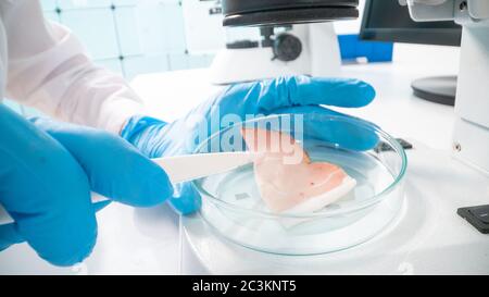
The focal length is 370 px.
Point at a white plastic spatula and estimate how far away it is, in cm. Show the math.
Position in the image: (202, 164)
Endpoints: (157, 163), (255, 156)
Apparent size = √((255 - 157)² + (163 - 156)²) = 98 px
Actual size ≈ 4.4 cm
Distance = focal length × actual size / apparent size = 370 × 4.4 / 98 = 16.6 cm
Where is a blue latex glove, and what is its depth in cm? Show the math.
Position in the image: (252, 104)
Endpoints: (130, 141), (374, 91)
Apparent size = √((374 - 130)² + (141 - 91)²) = 249 px
Actual size ≈ 15.6 cm
Distance = focal length × actual size / apparent size = 370 × 15.6 / 249 = 23.2 cm
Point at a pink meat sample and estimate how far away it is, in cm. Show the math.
Position in the image: (293, 174)
Endpoints: (241, 133), (336, 200)
Apparent size = √((336 - 241)² + (200 - 133)²) = 116 px
Actual size ≈ 5.9 cm
Distance = focal length × actual size / apparent size = 370 × 5.9 / 116 = 18.8 cm
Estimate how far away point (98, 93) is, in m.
0.336
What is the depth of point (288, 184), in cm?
18.5
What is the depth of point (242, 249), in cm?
15.2
